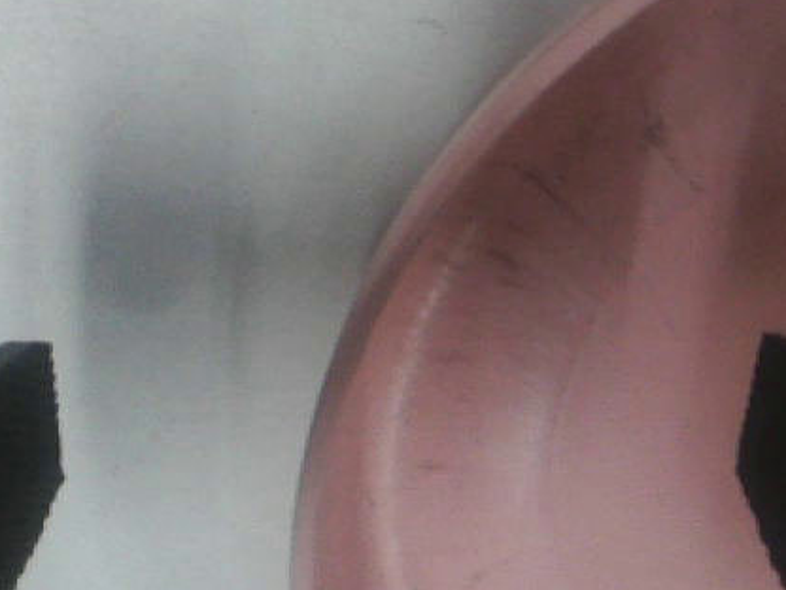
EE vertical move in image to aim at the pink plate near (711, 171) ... up
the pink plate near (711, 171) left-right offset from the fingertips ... right 5.1 centimetres
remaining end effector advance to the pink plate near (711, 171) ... 4.1 centimetres
